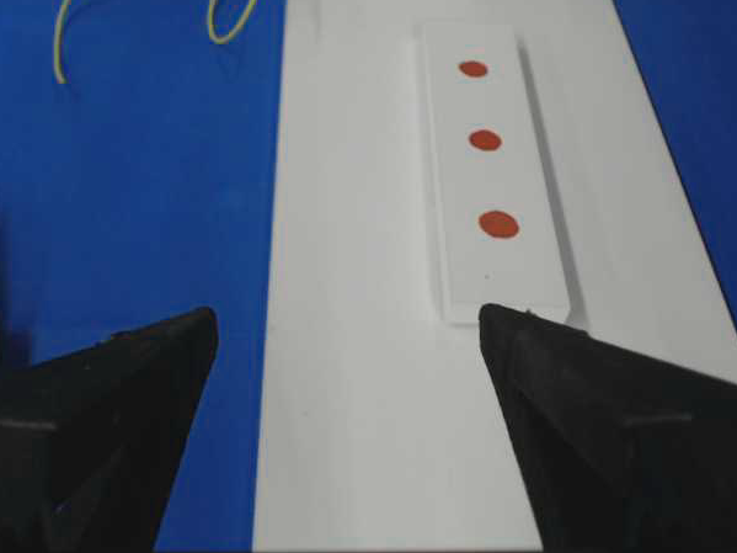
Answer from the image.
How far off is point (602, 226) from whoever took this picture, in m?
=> 0.406 m.
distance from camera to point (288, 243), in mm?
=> 398 mm.
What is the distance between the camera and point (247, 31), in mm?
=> 501 mm.
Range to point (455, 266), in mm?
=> 378 mm.
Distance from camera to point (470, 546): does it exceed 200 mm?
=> Yes.
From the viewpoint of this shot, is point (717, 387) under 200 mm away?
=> Yes.
